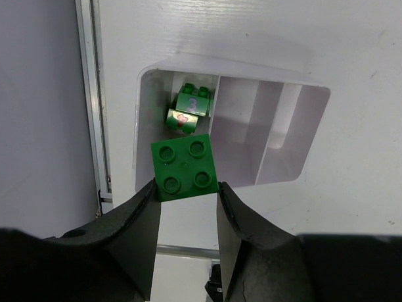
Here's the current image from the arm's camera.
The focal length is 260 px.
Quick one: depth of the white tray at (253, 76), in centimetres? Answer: 17.8 cm
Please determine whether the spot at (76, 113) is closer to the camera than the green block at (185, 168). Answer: nope
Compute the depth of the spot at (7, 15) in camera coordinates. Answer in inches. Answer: 7.8 in
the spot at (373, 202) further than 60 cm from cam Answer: nope
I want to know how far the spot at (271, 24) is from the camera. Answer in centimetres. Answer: 25.6 cm
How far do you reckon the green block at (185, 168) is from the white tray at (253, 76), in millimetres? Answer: 87 mm
